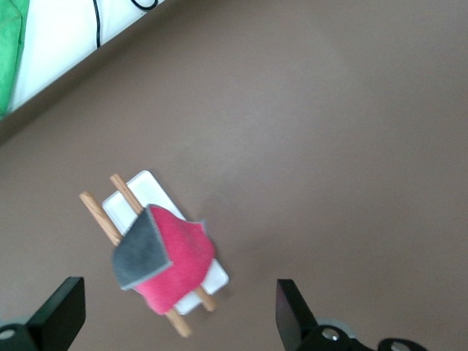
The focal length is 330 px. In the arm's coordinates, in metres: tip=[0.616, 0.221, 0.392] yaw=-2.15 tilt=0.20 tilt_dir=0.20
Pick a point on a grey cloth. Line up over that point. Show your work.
Grey cloth: at (139, 257)
Where the gripper would land: (230, 209)
Error right in the image ≈ -0.111 m
Error up in the image ≈ -0.048 m
Image right, in the arm's axes = (cos(yaw), sin(yaw)) = (cos(-2.15), sin(-2.15)) = (-0.547, -0.837)
Image up, in the arm's axes = (-sin(yaw), cos(yaw)) = (0.837, -0.547)
Move = error right × image right + error up × image up = -0.111 × (-0.547, -0.837) + (-0.048) × (0.837, -0.547) = (0.021, 0.119) m
New position = tip + move = (0.616, 0.221) + (0.021, 0.119) = (0.637, 0.340) m
Length of the move = √(0.021² + 0.119²) = 0.121 m
Lined up before the move (within 0.02 m)? 0.121 ≥ 0.02, so no
